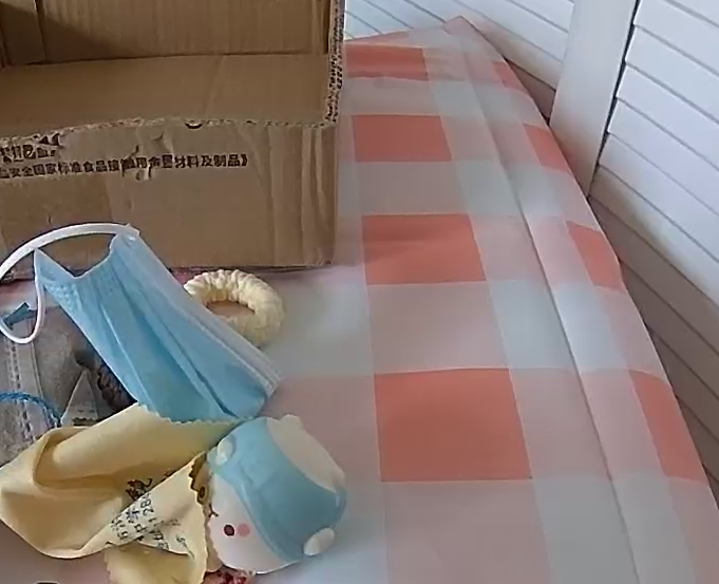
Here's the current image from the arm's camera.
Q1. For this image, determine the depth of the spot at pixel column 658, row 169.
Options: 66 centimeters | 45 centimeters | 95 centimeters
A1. 45 centimeters

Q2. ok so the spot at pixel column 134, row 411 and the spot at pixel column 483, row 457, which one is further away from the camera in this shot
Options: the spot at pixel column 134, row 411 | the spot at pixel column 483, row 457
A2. the spot at pixel column 483, row 457

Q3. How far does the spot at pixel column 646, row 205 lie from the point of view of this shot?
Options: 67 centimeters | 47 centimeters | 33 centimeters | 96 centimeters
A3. 47 centimeters

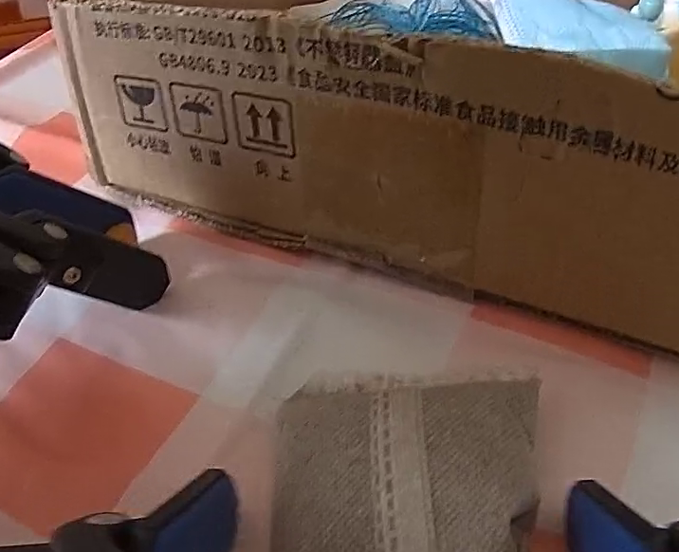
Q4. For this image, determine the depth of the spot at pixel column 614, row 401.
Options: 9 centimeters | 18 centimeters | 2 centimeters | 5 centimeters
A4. 18 centimeters

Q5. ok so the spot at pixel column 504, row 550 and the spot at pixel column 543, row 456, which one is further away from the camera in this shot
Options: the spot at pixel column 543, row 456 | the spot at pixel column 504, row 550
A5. the spot at pixel column 543, row 456

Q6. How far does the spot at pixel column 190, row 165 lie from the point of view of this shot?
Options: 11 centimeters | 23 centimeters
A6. 23 centimeters

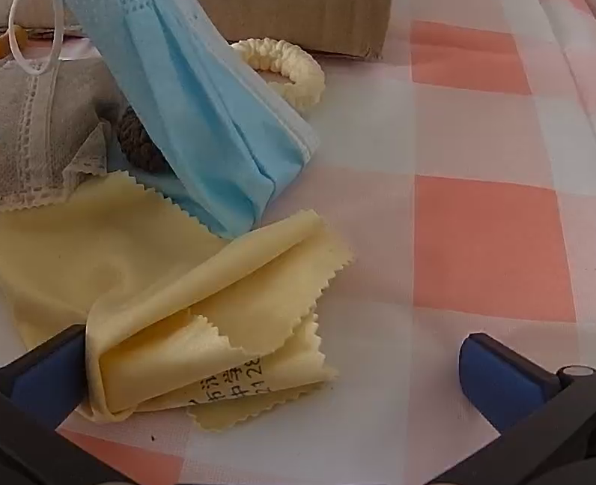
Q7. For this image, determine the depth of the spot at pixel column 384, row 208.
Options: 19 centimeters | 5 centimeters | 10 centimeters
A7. 19 centimeters

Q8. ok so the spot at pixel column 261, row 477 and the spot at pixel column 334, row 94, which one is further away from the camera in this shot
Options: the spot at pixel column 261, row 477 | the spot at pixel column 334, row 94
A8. the spot at pixel column 334, row 94

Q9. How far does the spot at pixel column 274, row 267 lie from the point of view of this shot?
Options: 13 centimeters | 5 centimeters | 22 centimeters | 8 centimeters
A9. 13 centimeters

